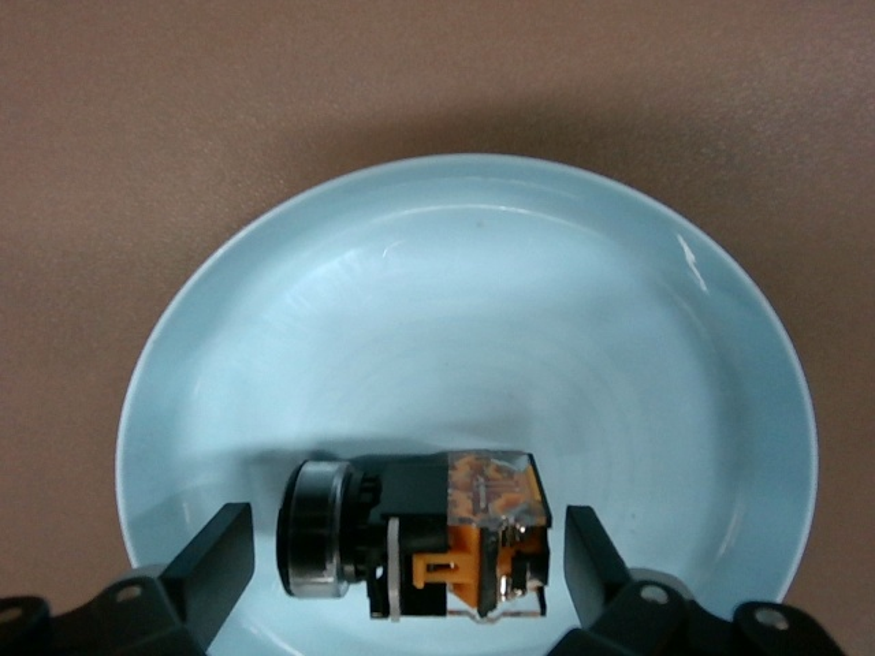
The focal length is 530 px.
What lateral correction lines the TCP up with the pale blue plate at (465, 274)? right by 17 mm
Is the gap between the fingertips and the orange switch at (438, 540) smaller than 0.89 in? no
